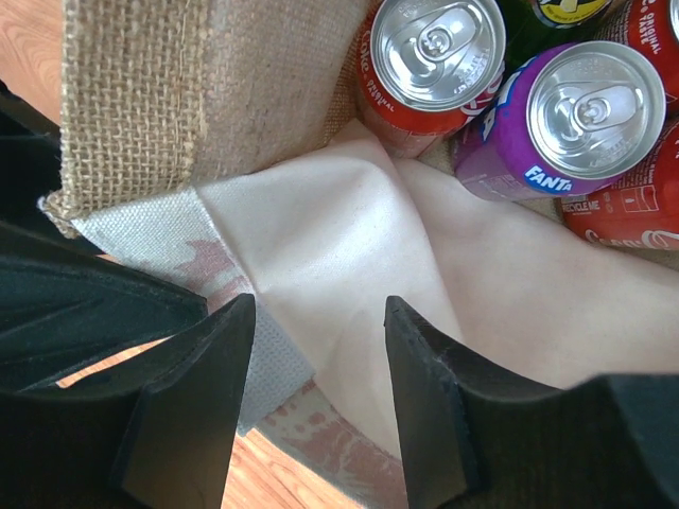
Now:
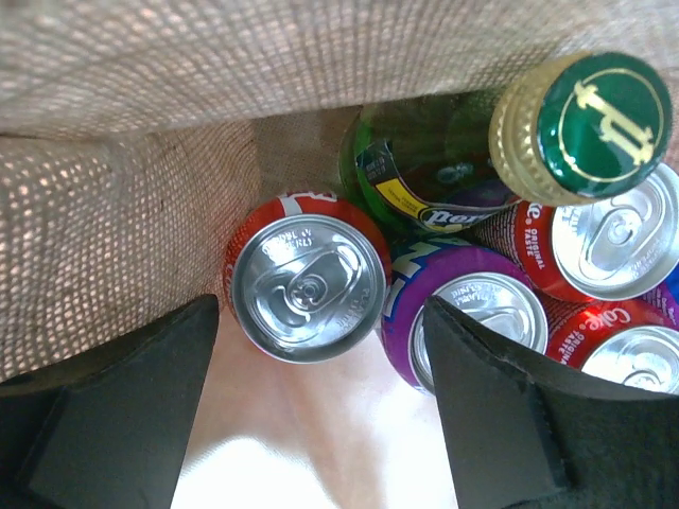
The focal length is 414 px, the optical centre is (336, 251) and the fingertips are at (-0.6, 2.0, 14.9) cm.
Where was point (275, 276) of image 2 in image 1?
[408, 29]
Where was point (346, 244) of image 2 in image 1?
[472, 3]
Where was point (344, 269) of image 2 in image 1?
[470, 22]
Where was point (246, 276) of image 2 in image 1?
[384, 26]
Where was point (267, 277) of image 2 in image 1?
[402, 29]
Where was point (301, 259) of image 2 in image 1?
[432, 13]
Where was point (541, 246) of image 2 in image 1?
[658, 28]
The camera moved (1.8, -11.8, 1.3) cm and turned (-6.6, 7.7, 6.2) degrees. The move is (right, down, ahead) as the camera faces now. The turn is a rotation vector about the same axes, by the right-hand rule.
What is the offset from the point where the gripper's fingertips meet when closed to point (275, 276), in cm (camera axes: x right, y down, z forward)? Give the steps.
In image 1: (408, 29)
Lens distortion: small
With the camera's turn undone = (408, 29) rotated by (6.6, -7.7, -6.2) degrees = (326, -38)
Shift in y = -38 - 276 = -314 px
Pixels from centre = -38 - 251 = -289 px
Depth = (focal length × move down - pixels from centre × move ahead) / shift = (414 × (-11.8) - (-289) × 1.3) / (-314) = (-4885.2 - (-375.7)) / (-314) = -4509.5 / (-314) = 14.4 cm
Right of the camera = (x - centre x) × depth / focal length = (275 - 336) × 14.4 / 414 = -2.1 cm
Down from the camera = (y - centre y) × depth / focal length = (276 - 251) × 14.4 / 414 = 0.9 cm
From the fingertips = (right, down, depth) - fingertips = (-2.1, 0.9, 14.4) - (-0.6, 2.0, 14.9) = (-1.5, -1.1, -0.5) cm
Would closing now pinch that exact spot? maybe
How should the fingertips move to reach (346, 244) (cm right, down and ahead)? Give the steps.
In image 1: (472, 3)
Lens distortion: small
With the camera's turn undone = (472, 3) rotated by (6.6, -7.7, -6.2) degrees = (390, -69)
Shift in y = -69 - 244 = -313 px
Pixels from centre = -69 - 251 = -320 px
Depth = (focal length × move down - pixels from centre × move ahead) / shift = (414 × (-11.8) - (-320) × 1.3) / (-313) = (-4885.2 - (-416)) / (-313) = -4469.2 / (-313) = 14.3 cm
Right of the camera = (x - centre x) × depth / focal length = (346 - 336) × 14.3 / 414 = 0.3 cm
Down from the camera = (y - centre y) × depth / focal length = (244 - 251) × 14.3 / 414 = -0.2 cm
From the fingertips = (right, down, depth) - fingertips = (0.3, -0.2, 14.3) - (-0.6, 2.0, 14.9) = (0.9, -2.2, -0.6) cm
Would closing now pinch that exact spot? no
